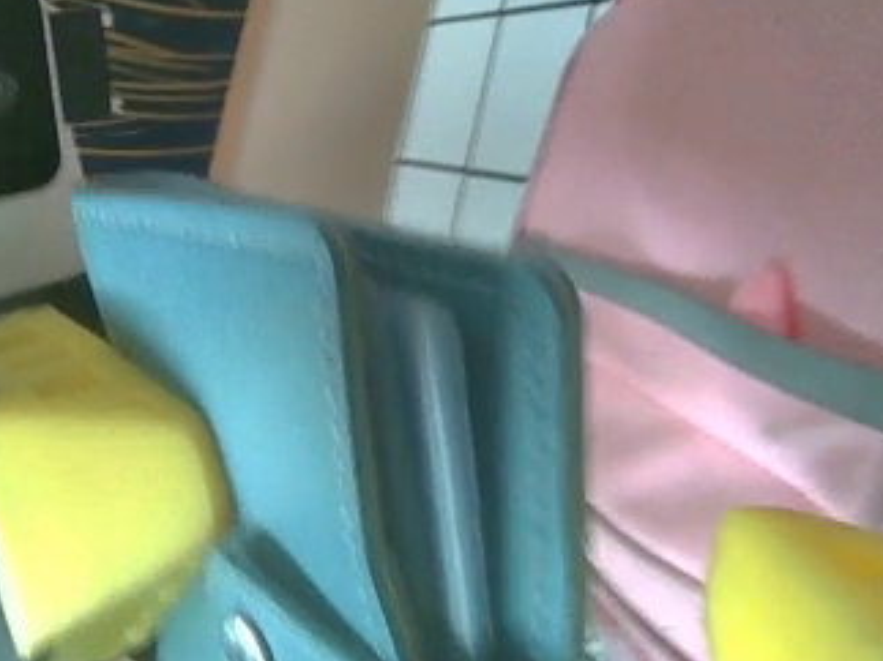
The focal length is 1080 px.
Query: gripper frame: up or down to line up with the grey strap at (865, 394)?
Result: down
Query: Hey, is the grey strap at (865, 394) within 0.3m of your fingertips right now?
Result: yes
